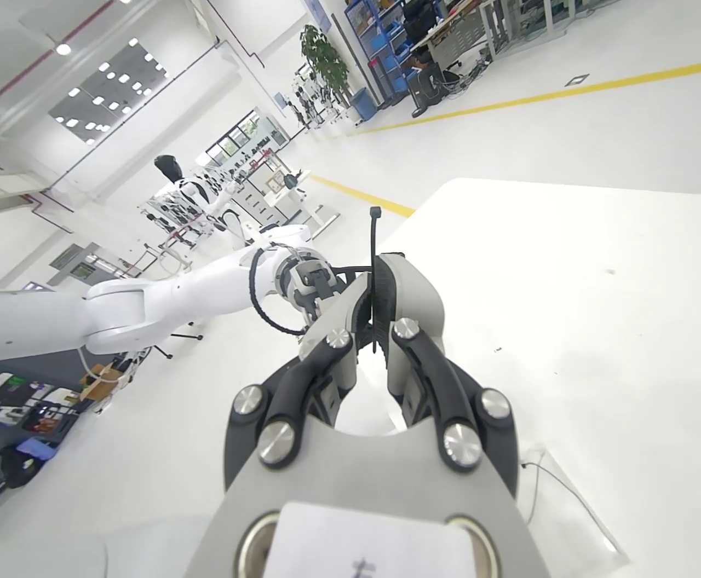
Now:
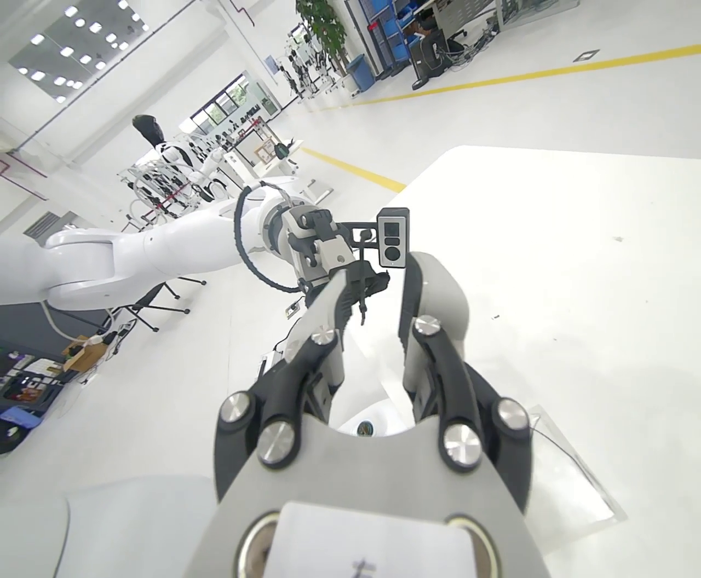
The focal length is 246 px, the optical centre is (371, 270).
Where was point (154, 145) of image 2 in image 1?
[173, 181]
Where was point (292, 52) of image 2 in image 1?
[299, 89]
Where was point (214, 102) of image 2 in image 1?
[228, 136]
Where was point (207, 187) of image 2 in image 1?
[221, 217]
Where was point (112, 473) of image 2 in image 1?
[124, 506]
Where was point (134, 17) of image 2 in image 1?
[158, 67]
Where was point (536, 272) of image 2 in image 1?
[535, 303]
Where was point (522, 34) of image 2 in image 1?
[514, 62]
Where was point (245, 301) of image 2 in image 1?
[256, 325]
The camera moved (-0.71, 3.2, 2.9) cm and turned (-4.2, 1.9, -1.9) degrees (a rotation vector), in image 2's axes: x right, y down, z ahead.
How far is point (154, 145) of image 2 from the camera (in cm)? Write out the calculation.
In image 1: (173, 181)
Lens distortion: small
With the camera's turn undone = (173, 181) rotated by (4.2, -1.9, 1.9) degrees = (156, 150)
Parallax in y = 150 - 145 = 5 px, too small to triangulate
Depth by eye ~ 230.1 cm
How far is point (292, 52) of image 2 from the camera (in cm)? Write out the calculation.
In image 1: (299, 89)
Lens distortion: small
With the camera's turn undone = (299, 89) rotated by (4.2, -1.9, 1.9) degrees = (292, 55)
Parallax in y = 55 - 52 = 3 px, too small to triangulate
Depth by eye ~ 505.5 cm
